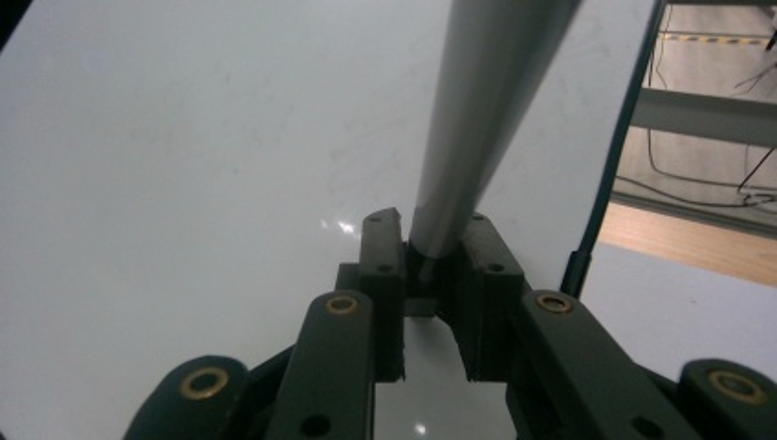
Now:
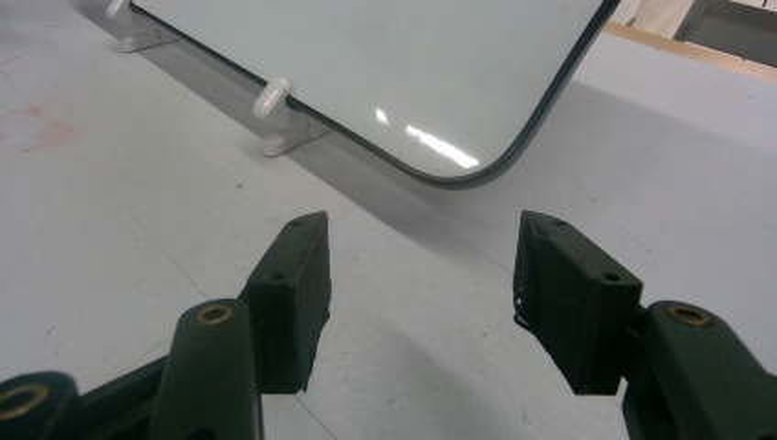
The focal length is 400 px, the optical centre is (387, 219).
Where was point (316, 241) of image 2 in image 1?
on the gripper
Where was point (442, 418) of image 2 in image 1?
out of view
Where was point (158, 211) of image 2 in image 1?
out of view
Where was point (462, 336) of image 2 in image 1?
out of view
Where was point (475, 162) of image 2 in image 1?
out of view
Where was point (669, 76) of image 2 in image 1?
[603, 283]
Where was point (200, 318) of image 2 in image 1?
on the gripper
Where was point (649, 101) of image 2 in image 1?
hidden
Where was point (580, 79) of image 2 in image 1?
hidden
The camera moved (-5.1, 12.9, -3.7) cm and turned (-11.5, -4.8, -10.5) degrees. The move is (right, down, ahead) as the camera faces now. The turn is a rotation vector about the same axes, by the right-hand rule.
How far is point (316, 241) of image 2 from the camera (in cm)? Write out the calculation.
Same point in image 1: it moves with the camera, so can't triangulate
Depth: about 8.6 cm
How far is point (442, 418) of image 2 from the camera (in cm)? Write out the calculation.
Same point in image 1: out of view, so can't triangulate
Depth: about 12.6 cm
